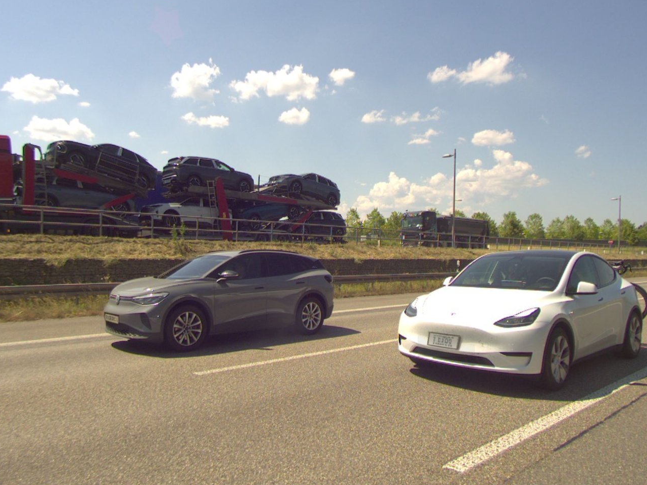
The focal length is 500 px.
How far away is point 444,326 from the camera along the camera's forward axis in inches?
247

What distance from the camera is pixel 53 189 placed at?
18422 mm

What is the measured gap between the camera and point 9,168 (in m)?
19.1

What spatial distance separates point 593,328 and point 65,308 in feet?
35.9

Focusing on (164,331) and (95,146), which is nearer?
(164,331)

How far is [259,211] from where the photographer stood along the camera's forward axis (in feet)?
83.8

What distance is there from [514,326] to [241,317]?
4.45 metres

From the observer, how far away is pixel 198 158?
2319cm

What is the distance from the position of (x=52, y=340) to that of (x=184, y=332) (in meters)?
2.52

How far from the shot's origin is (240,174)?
24776mm

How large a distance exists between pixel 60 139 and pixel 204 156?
660 centimetres

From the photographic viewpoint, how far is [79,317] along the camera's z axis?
444 inches

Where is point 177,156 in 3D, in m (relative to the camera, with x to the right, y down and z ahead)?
(-6.80, -3.86, 22.86)

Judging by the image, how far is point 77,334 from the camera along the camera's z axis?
8.88 meters

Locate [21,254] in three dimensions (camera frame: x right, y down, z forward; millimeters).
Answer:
(-8954, 330, 14138)

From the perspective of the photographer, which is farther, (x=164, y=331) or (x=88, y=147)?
(x=88, y=147)

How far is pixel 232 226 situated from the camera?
86.4ft

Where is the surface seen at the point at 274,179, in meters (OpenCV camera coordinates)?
(-2.75, -3.35, 27.57)

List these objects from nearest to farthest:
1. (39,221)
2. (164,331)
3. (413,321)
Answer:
(413,321)
(164,331)
(39,221)

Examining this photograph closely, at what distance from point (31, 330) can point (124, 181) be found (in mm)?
11971

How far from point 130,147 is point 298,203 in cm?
933

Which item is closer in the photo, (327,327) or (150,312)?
(150,312)

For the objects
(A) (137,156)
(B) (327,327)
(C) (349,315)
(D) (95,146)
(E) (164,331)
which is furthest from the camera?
(A) (137,156)
